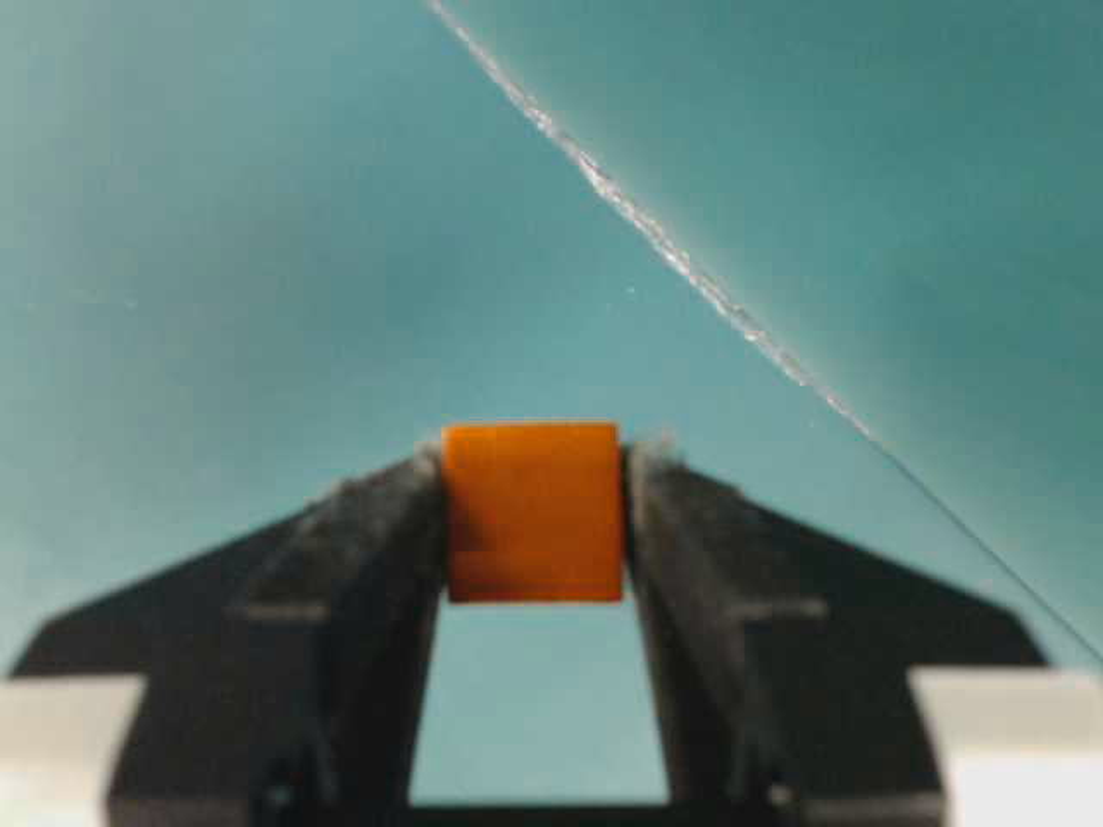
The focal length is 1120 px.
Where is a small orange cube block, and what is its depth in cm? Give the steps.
Pixel: (535, 490)
Opposite edges: (532, 424), (535, 599)
Size in the image = sqrt((535 - 532)**2 + (599 - 424)**2) = 175 px
Physical size ~ 2.2 cm
Depth = focal length * physical size / size in the image = 1120 * 2.2 / 175 = 14.1 cm
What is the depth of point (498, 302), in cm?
31.1
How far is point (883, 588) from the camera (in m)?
0.094
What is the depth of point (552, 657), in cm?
30.4
